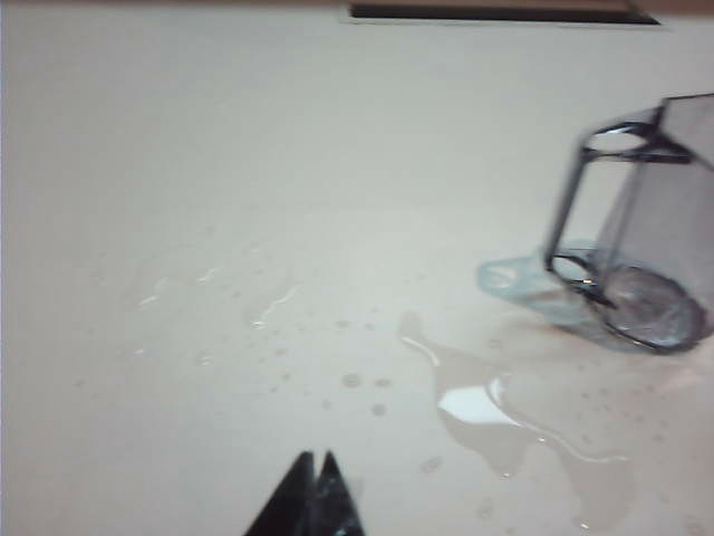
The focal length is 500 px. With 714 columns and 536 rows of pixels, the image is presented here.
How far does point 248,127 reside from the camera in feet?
1.277

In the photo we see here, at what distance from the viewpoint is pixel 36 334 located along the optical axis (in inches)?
9.53

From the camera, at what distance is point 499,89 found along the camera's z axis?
46.1 cm

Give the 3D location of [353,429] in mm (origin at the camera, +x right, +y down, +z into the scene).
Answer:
(-6, 68, 216)

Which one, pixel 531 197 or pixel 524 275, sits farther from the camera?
pixel 531 197

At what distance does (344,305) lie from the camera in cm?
26.6

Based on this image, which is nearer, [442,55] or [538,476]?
[538,476]

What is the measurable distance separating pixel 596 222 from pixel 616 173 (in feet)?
0.224

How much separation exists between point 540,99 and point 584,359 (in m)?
0.284

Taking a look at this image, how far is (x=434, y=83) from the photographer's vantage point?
46.4cm

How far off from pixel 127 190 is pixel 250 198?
0.256ft

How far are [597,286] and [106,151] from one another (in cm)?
32.7

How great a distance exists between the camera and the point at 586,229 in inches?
12.68

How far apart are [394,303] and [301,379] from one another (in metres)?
0.066

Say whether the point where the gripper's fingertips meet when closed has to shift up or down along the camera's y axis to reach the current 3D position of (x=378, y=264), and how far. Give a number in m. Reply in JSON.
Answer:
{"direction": "up", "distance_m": 0.041}

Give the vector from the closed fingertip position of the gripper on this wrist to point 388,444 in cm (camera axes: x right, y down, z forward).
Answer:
(1.9, 3.6, 11.7)

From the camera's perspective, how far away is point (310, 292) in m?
0.271

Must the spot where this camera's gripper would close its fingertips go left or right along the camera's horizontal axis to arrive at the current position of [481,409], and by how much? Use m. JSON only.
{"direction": "right", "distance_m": 0.060}

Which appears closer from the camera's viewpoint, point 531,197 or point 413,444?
point 413,444

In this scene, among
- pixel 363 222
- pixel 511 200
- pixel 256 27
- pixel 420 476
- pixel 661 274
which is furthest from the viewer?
pixel 256 27

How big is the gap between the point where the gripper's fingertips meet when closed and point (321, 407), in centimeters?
13.0

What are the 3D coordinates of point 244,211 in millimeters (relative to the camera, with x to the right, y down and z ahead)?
(-76, -36, 317)

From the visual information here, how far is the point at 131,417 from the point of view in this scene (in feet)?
0.705

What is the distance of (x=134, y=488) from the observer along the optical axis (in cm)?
19.4

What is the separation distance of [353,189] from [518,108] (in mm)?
188

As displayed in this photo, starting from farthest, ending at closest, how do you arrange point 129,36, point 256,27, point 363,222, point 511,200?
1. point 256,27
2. point 129,36
3. point 511,200
4. point 363,222

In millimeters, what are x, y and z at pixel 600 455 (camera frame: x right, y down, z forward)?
(99, 78, 214)
